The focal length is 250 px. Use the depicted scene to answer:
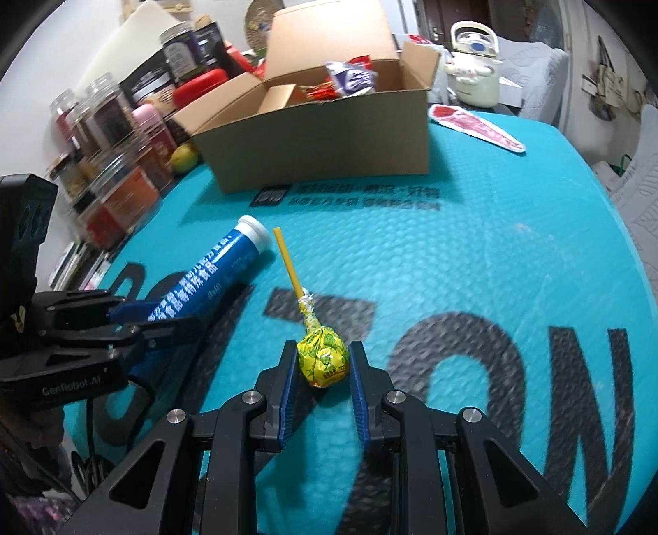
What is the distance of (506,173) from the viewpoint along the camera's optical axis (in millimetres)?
194

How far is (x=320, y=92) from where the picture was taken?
275 millimetres

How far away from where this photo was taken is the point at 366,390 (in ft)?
0.263

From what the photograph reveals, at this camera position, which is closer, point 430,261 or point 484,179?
point 430,261

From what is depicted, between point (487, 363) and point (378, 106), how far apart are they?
7.68 inches

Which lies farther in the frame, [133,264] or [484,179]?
[133,264]

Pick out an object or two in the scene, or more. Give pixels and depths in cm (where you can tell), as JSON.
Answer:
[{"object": "yellow-wrapped lollipop", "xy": [323, 358], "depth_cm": 10.3}, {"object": "tube", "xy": [210, 272], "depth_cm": 15.5}, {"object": "box", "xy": [321, 144], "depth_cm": 20.2}, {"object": "red flat packet", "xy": [477, 128], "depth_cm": 24.2}, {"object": "cream kettle", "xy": [473, 66]}]

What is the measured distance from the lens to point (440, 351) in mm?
121

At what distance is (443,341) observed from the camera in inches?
4.88

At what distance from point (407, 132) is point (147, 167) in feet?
1.222

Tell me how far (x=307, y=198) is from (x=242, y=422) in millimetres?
202

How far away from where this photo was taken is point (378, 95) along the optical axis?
15.5 cm

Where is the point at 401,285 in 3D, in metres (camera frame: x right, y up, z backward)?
(0.047, -0.003, -0.151)

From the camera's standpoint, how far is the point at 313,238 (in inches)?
7.59

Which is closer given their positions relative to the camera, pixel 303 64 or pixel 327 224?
pixel 327 224

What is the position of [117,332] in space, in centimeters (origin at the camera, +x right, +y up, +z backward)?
(-10.9, -2.7, -10.0)

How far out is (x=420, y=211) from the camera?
18.5cm

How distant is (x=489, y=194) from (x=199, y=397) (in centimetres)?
27.6
